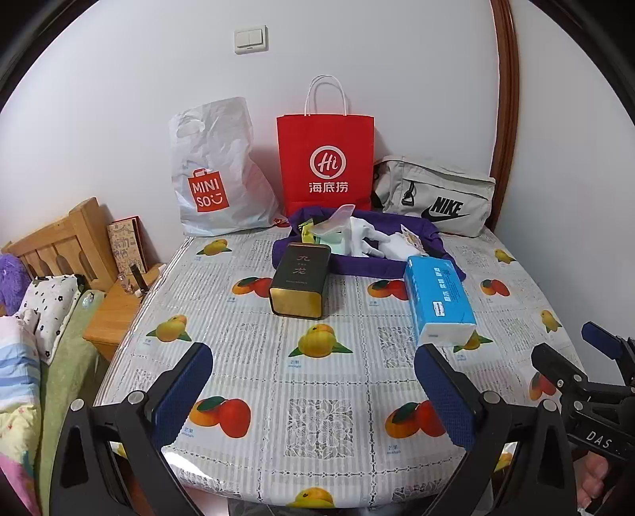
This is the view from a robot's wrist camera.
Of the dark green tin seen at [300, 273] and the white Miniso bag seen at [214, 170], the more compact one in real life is the dark green tin.
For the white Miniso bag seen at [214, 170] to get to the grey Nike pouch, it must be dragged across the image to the right.
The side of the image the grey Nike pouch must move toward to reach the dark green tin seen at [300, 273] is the left.
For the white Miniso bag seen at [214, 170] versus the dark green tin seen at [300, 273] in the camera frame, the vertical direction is up.
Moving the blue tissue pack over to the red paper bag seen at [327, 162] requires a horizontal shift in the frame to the left.
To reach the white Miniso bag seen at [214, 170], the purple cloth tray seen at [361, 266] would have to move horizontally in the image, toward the left.
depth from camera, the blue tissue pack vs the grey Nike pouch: closer
